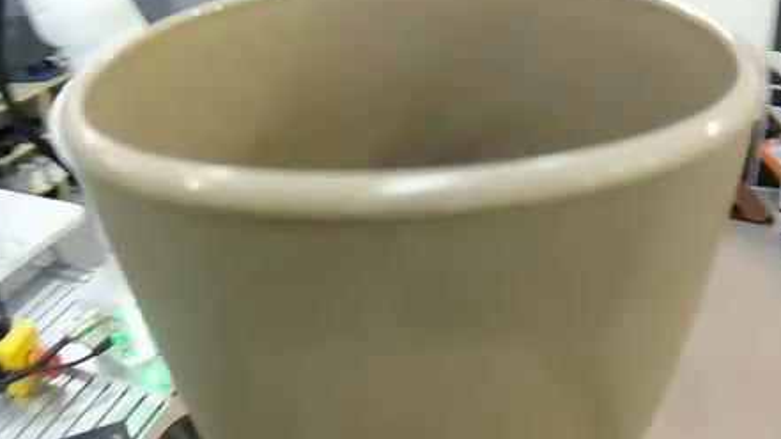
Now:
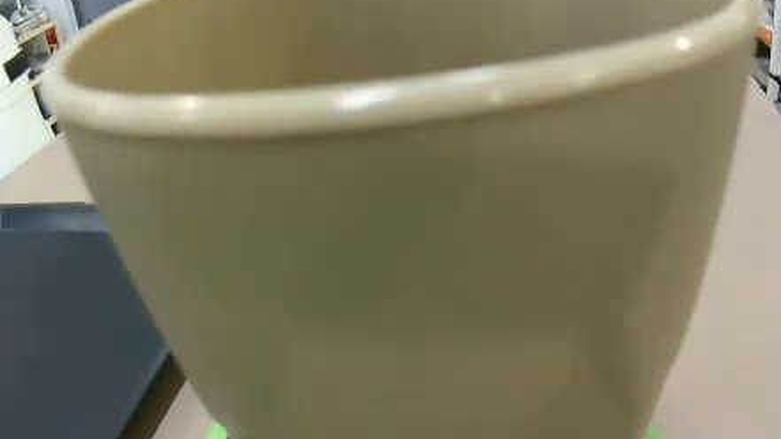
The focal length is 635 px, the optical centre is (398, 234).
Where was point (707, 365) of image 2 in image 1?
out of view
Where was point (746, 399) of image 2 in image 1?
out of view
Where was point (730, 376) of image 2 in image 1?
out of view
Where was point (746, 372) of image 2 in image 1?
out of view
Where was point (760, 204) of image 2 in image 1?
out of view
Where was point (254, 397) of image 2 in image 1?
on the gripper
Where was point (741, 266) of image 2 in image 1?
out of view
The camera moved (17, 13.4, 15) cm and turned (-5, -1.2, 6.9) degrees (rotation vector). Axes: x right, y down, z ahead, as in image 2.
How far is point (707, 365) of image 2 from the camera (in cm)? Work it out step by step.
Match in image 1: out of view, so can't triangulate
Estimated depth ≈ 21.4 cm
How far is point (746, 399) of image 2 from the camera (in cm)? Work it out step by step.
Match in image 1: out of view, so can't triangulate
Estimated depth ≈ 19.7 cm
